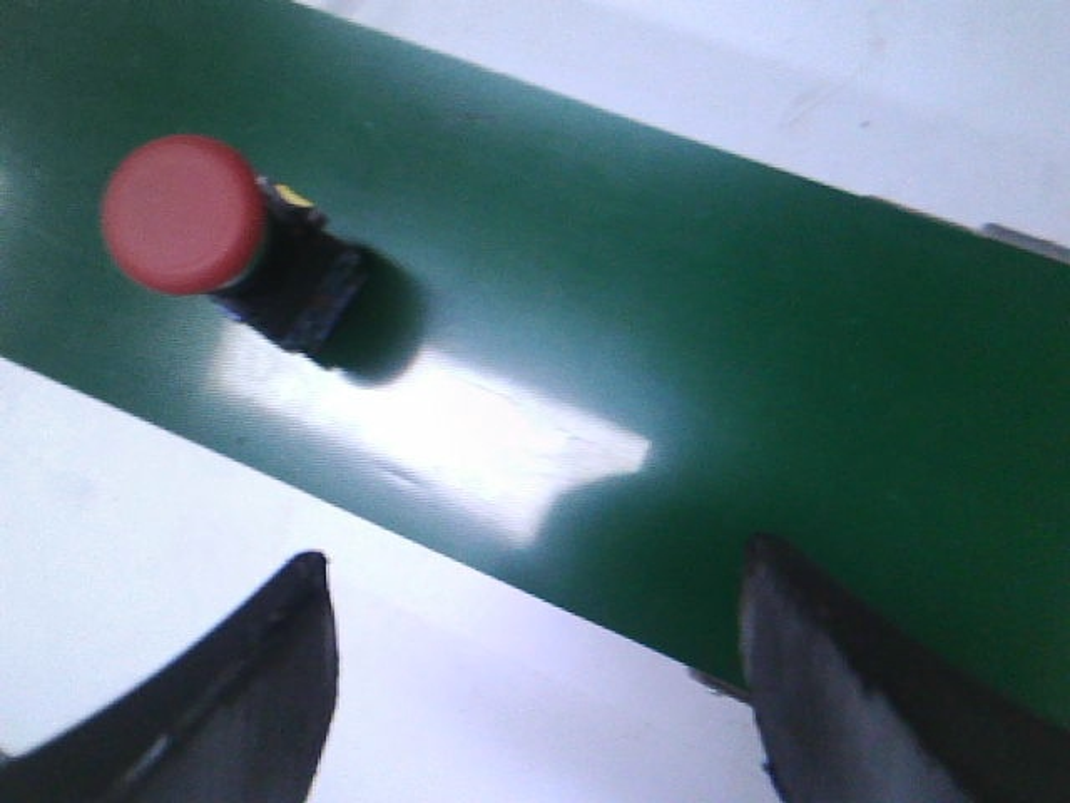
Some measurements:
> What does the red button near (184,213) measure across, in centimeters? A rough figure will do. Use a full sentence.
The estimated width of the red button near (184,213) is 3 centimeters.
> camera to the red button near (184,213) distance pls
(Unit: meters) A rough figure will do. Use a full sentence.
From where the picture was taken, the red button near (184,213) is about 0.17 meters away.
